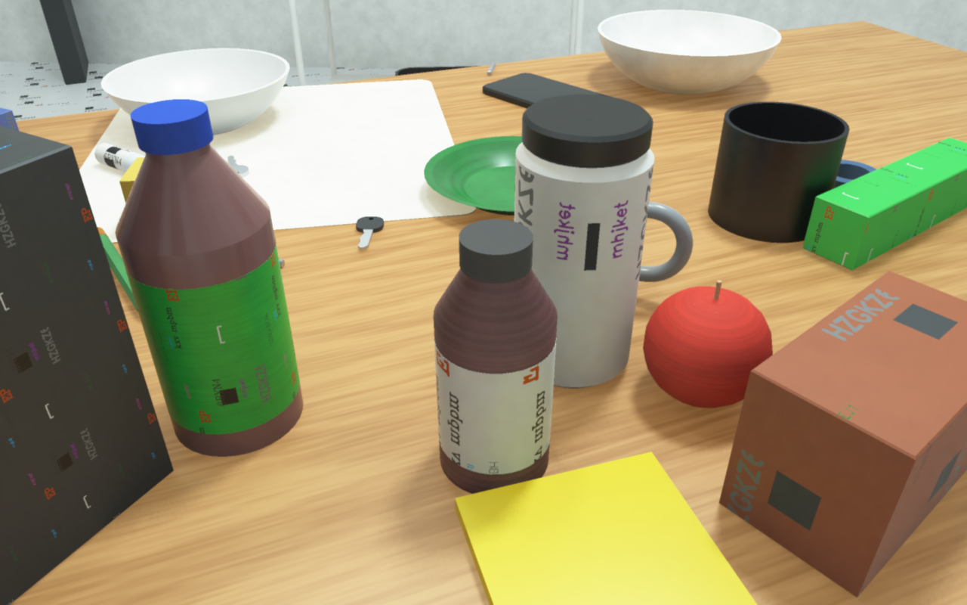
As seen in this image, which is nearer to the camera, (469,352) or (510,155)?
(469,352)

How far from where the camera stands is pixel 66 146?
27.6 cm

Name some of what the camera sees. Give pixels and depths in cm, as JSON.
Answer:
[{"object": "jar", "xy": [586, 224], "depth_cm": 35.7}, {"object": "mug", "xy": [773, 171], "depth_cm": 52.7}]

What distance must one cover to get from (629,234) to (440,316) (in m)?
0.107

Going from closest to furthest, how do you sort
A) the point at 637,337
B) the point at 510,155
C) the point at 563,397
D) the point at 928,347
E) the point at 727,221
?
1. the point at 928,347
2. the point at 563,397
3. the point at 637,337
4. the point at 727,221
5. the point at 510,155

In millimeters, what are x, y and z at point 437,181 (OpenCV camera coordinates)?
(-36, -95, 606)

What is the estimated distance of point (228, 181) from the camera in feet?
1.072

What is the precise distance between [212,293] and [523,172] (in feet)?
0.495

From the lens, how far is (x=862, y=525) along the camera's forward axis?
0.964ft

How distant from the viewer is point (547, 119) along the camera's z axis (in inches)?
14.03

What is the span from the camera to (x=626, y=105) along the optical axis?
0.372 m

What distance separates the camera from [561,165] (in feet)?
1.146

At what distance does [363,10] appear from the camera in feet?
10.242

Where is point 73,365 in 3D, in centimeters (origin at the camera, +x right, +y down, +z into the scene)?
(-16.2, 2.5, 30.3)

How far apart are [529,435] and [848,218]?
0.304 m

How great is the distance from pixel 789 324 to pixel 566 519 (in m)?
0.218

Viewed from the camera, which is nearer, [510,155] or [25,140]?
[25,140]

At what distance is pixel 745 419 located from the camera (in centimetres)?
31.9
